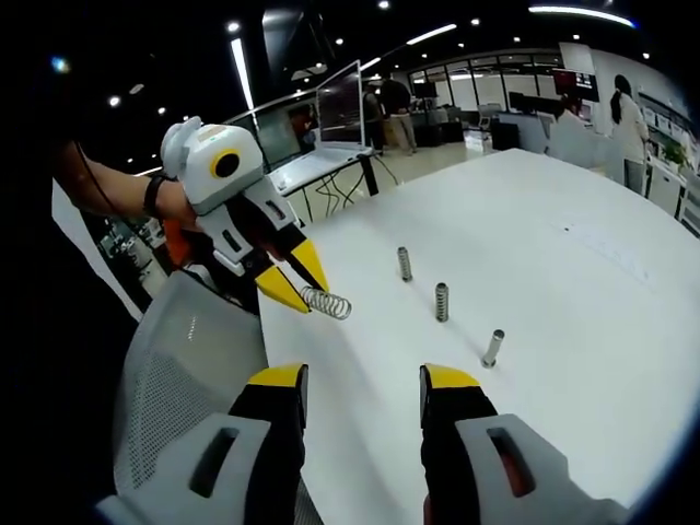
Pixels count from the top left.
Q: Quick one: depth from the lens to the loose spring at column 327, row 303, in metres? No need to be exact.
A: 0.17 metres
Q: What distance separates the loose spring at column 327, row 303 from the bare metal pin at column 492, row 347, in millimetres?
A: 159 millimetres
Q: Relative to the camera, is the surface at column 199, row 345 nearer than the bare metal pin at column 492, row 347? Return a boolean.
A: false
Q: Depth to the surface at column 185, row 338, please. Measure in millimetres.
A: 232 millimetres
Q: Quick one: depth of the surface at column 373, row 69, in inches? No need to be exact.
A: 157 inches
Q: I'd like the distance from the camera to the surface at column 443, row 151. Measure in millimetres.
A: 3840 millimetres
